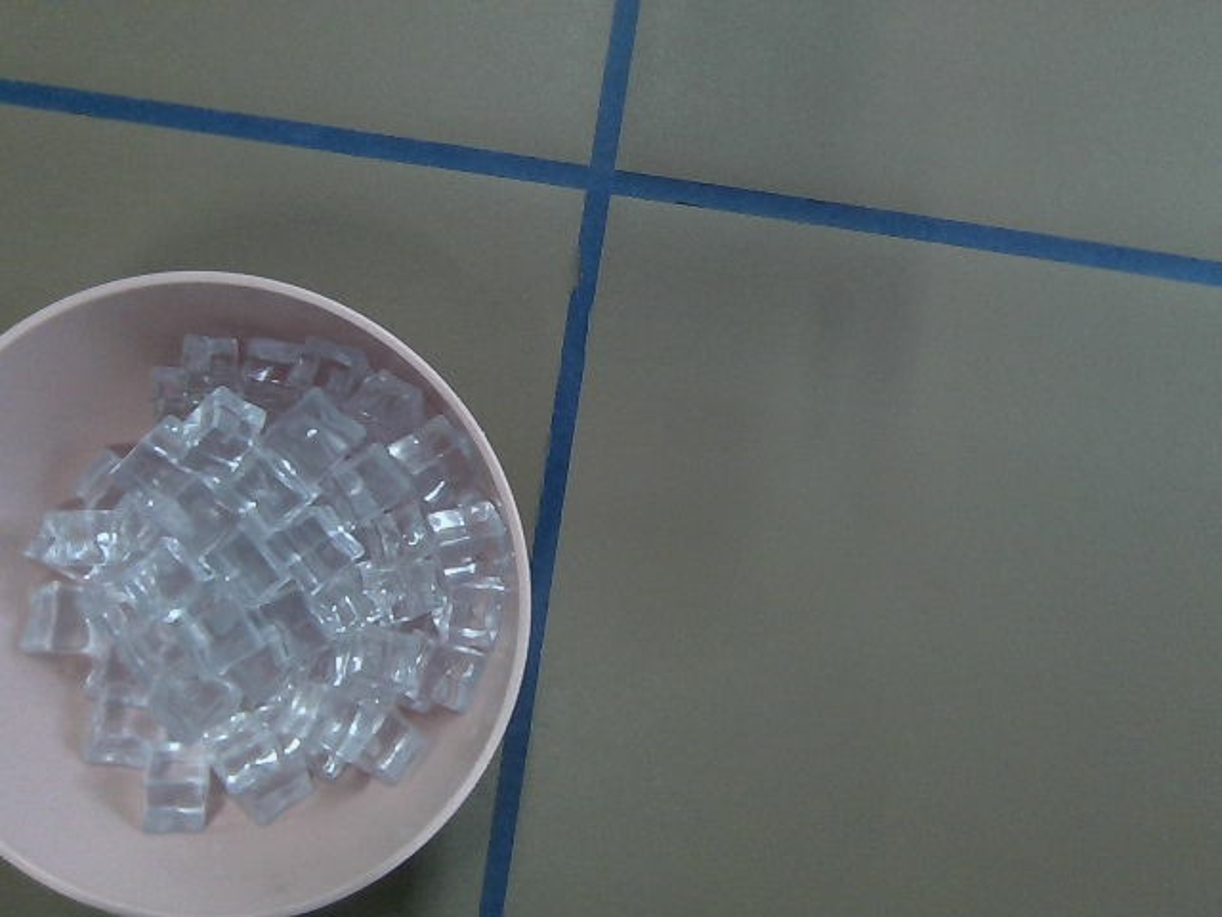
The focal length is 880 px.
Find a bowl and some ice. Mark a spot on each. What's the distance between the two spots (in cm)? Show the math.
Bowl: pixel (79, 362), depth ≈ 29.4 cm
Ice: pixel (176, 774), depth ≈ 31.3 cm
Gap across the image ≈ 14.7 cm
Depth gap = 31.3 - 29.4 = 1.9 cm
Distance = sqrt(gap across the image^2 + depth gap^2) = sqrt(14.7^2 + 1.9^2) = 14.8 cm
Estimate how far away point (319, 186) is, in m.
0.361
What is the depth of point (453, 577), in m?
0.313
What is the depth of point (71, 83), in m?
0.360
